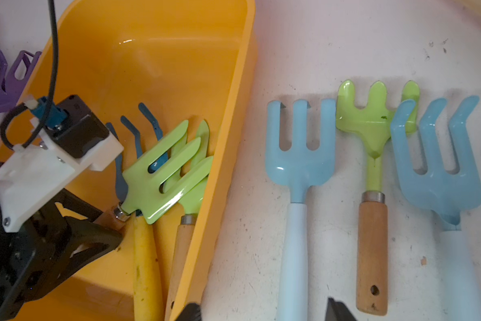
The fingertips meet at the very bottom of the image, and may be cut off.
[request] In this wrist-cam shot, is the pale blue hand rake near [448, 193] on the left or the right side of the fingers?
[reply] That's right.
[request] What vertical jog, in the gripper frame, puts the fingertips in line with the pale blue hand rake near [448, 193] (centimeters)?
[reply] It's 3.4 centimeters down in the gripper's frame.
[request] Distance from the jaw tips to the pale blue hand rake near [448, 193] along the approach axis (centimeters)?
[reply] 12.8 centimeters forward.
